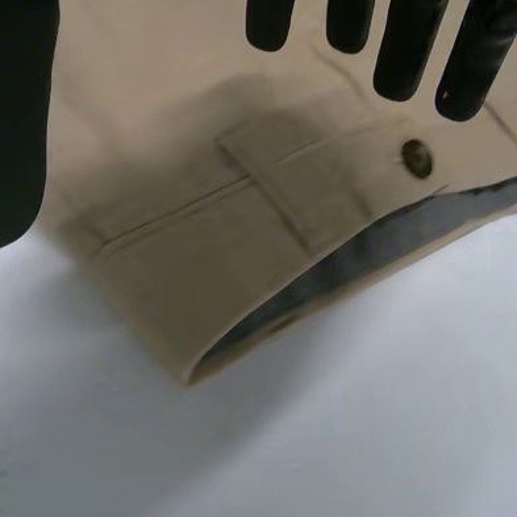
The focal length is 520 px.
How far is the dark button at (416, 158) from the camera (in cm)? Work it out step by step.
True size ≈ 1.8 cm
Opposite edges: (408, 141), (426, 177)
Size in the image = √((426 - 408)² + (177 - 141)²) = 40 px
Distance = focal length · true size / size in the image = 520 · 1.8 / 40 = 23.4 cm
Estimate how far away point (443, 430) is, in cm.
17.6
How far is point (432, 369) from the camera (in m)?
0.188
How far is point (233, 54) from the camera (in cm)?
22.7
